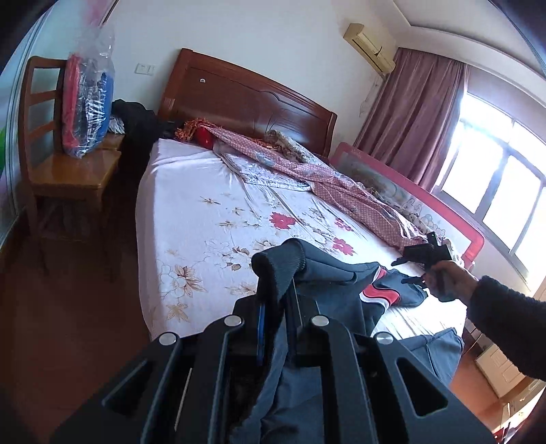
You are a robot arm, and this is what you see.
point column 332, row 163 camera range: 88.2 inches
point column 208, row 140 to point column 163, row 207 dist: 31.9 inches
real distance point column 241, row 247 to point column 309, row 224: 14.2 inches
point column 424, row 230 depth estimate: 48.5 inches
